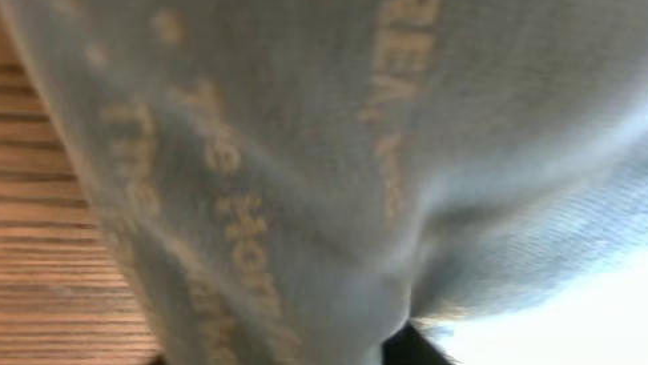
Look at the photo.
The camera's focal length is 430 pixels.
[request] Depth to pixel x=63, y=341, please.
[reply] 3.9 inches.
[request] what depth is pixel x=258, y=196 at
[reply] I'd estimate 2.8 inches.
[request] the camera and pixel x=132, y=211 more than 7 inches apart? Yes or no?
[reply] no
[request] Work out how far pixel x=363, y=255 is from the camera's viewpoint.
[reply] Close to 3.1 inches.
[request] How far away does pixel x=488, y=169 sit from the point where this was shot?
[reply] It's about 3.0 inches away.
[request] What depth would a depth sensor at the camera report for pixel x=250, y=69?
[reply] About 2.4 inches.
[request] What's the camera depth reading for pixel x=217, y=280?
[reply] I'd estimate 3.0 inches.
